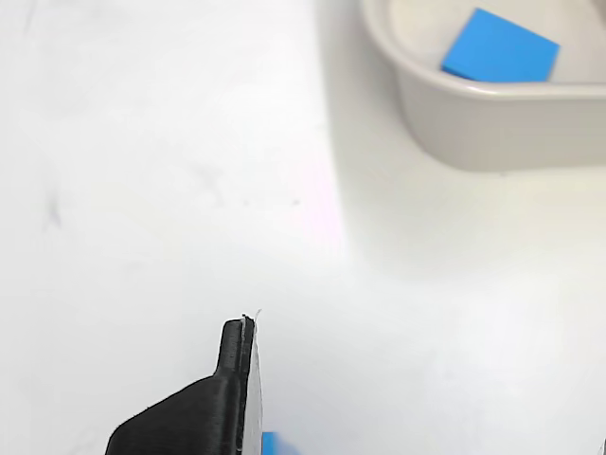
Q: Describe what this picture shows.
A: A black gripper finger reaches over a white surface, with part of something blue beside it at the bottom edge and an off-white container holding a blue object at the upper right.
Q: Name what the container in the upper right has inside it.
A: A flat-looking blue object
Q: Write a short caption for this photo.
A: Robot gripper near a pale bin
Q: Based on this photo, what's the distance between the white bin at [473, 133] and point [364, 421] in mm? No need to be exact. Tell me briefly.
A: Roughly 136 mm.
